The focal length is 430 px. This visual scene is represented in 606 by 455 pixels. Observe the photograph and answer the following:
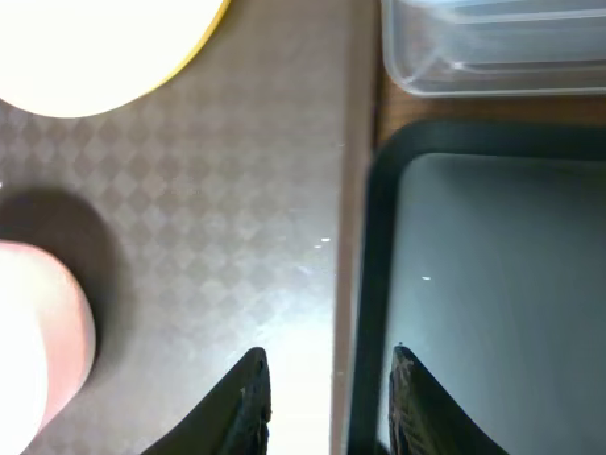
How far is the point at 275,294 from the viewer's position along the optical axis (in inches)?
8.32

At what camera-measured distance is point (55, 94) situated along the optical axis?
227mm

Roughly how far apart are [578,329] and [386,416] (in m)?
0.094

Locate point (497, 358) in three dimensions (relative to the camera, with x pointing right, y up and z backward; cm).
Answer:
(8.6, -5.7, -18.3)

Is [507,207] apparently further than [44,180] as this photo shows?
No

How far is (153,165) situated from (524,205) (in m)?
0.178

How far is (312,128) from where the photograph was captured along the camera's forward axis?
0.197m

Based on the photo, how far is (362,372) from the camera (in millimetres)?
202

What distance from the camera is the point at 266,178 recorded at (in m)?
0.206

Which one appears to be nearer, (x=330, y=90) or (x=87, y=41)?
(x=330, y=90)

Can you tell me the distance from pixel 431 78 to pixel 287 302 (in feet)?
0.397

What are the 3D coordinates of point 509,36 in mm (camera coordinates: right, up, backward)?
(80, 74, -161)

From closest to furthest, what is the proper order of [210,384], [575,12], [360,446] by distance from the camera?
1. [575,12]
2. [360,446]
3. [210,384]

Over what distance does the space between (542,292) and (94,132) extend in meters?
0.233

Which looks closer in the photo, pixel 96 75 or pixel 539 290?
pixel 539 290

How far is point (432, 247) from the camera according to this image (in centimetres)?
18.6

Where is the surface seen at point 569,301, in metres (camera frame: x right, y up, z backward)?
(0.111, -0.031, -0.172)

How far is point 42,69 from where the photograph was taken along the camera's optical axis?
0.229m

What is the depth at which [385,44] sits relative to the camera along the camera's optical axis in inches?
7.05

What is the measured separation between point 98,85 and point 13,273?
0.102m

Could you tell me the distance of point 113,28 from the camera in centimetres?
21.4

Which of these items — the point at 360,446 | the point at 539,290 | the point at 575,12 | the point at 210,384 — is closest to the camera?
the point at 575,12

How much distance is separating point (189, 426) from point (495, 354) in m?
0.160
